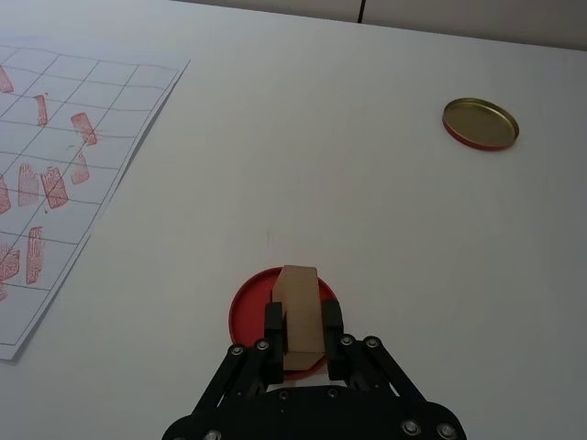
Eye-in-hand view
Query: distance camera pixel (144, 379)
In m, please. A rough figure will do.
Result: 0.20 metres.
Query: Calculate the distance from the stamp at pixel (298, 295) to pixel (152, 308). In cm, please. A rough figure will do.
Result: 10 centimetres.
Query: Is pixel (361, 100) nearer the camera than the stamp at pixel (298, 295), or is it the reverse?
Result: The stamp at pixel (298, 295).
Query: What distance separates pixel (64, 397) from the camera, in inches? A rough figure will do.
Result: 7 inches.
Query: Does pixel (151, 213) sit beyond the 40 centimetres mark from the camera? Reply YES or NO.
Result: NO.
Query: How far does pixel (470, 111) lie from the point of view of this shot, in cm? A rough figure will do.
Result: 33 centimetres.
